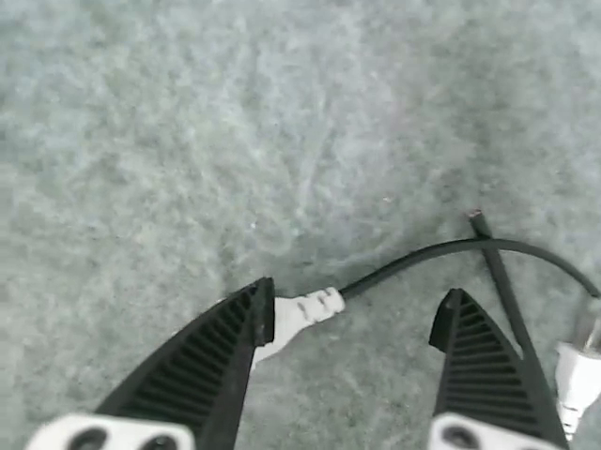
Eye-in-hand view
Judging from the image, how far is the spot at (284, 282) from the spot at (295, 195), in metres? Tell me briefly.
A string stretched from the spot at (284, 282) to the spot at (295, 195) would measure 0.029 meters.
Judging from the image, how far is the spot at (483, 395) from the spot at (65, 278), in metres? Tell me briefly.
A string stretched from the spot at (483, 395) to the spot at (65, 278) would measure 0.117 meters.
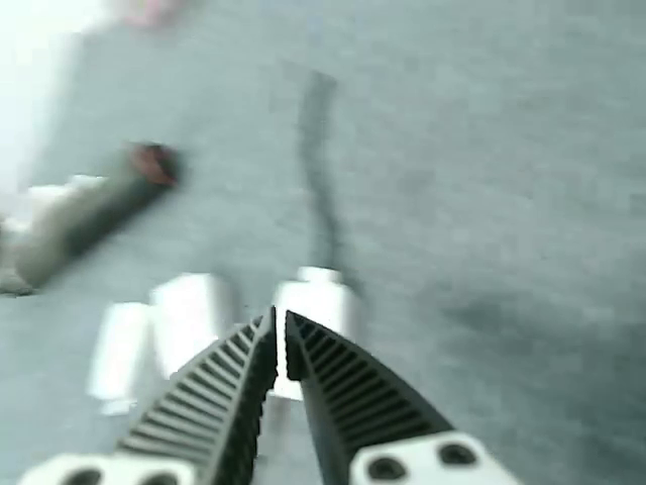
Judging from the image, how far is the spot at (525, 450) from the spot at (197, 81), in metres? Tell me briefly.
A string stretched from the spot at (525, 450) to the spot at (197, 81) would measure 0.325 meters.
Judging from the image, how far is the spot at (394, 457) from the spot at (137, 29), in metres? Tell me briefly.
A string stretched from the spot at (394, 457) to the spot at (137, 29) would measure 0.484 meters.
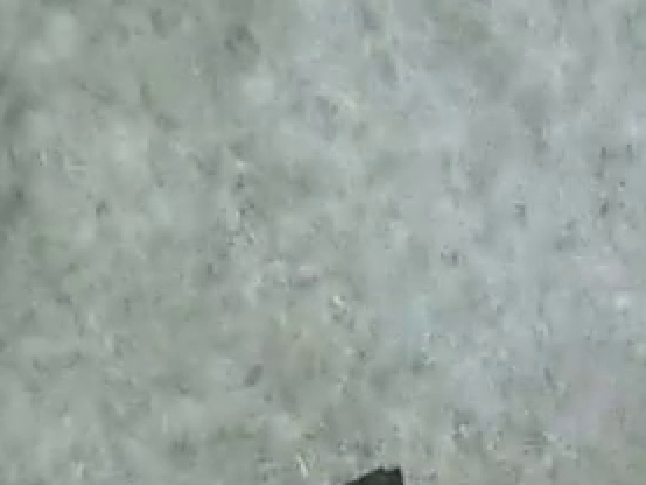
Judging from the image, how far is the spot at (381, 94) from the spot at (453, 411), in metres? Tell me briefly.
A string stretched from the spot at (381, 94) to the spot at (453, 411) would measure 0.052 meters.
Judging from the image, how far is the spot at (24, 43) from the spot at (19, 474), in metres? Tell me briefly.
A string stretched from the spot at (24, 43) to the spot at (19, 474) would measure 0.063 meters.
